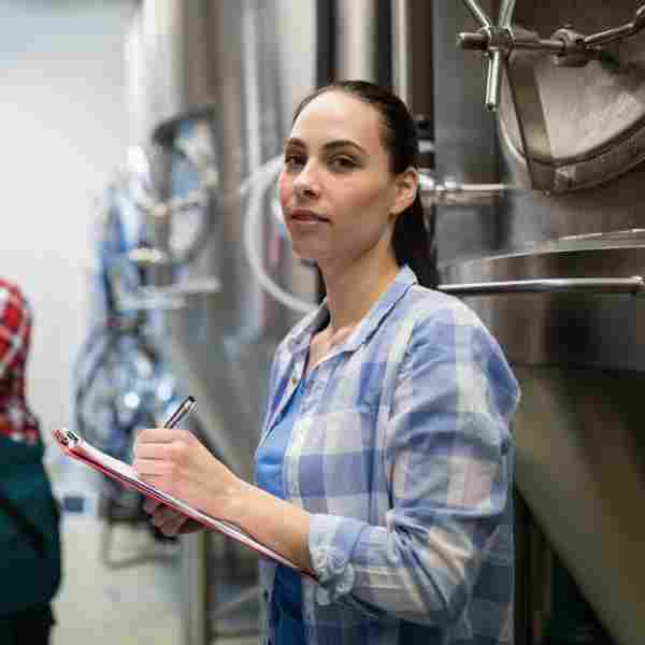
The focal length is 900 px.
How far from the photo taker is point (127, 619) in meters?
2.57

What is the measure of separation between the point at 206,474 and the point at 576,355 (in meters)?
0.35

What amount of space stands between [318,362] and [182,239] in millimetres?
1294

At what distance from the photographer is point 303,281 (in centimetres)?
164

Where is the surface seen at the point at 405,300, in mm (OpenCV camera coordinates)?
(74, -19, 795)

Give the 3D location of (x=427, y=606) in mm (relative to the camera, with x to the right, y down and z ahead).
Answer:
(78, 211, 668)

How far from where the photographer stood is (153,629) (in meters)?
2.48

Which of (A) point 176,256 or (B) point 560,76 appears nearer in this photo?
(B) point 560,76

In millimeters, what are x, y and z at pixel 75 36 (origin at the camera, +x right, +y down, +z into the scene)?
(-1125, -1307, 4109)

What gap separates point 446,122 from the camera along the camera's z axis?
3.86ft

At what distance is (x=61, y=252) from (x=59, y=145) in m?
0.49

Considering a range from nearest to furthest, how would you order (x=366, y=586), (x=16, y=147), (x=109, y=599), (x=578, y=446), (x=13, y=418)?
(x=366, y=586) → (x=578, y=446) → (x=13, y=418) → (x=109, y=599) → (x=16, y=147)

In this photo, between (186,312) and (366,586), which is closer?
(366,586)

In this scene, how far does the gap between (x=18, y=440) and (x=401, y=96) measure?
2.93 ft

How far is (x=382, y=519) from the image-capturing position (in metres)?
0.72

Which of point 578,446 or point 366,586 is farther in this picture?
point 578,446

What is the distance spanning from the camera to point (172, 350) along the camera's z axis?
2311mm

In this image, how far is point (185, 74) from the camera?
192 cm

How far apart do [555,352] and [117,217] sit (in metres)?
2.84

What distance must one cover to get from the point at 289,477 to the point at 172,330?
1520 millimetres

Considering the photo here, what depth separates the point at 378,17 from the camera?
145cm

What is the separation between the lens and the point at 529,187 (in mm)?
944

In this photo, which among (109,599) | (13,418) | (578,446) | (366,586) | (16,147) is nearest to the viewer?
(366,586)
